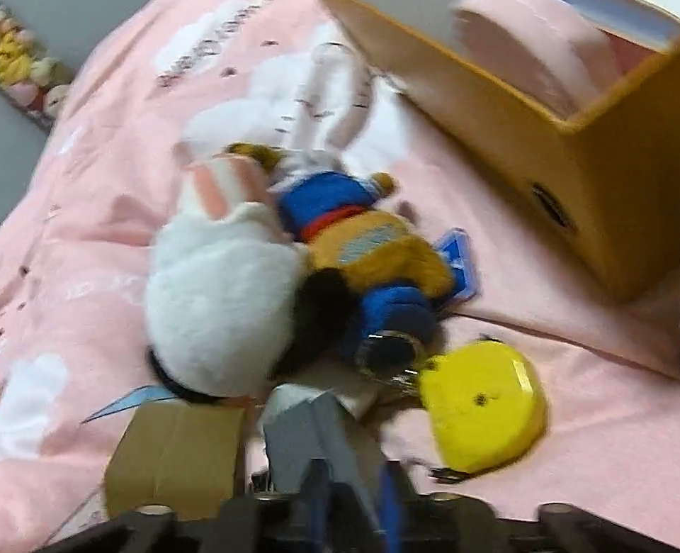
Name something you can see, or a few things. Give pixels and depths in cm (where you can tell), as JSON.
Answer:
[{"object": "white plush", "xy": [222, 300], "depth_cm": 21.9}, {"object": "blue-and-orange doll", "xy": [363, 244], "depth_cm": 25.3}, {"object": "small brown carton", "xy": [176, 459]}, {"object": "grey box", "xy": [317, 442]}, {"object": "yellow case", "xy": [480, 408], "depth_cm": 21.1}]

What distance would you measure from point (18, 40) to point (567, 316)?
232.4 cm

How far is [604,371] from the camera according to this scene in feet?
0.65

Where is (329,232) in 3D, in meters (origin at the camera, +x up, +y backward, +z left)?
(0.022, -0.264, 0.005)

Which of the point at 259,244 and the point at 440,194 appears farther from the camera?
the point at 440,194

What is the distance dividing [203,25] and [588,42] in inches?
24.12

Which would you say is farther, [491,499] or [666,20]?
[491,499]

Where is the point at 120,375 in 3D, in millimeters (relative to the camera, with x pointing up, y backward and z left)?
(-47, -248, 111)

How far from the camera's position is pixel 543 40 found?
0.14 meters

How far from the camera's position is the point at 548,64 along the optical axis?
141 millimetres

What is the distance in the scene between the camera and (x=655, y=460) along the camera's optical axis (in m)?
0.16

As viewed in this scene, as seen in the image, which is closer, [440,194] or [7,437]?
[7,437]

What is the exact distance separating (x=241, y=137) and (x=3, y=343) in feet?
0.99

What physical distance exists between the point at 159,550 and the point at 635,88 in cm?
15.5

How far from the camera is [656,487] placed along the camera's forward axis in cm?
15.7

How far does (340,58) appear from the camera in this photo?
356 millimetres

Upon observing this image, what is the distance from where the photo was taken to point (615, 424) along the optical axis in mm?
183

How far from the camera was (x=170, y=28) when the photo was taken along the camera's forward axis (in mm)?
659
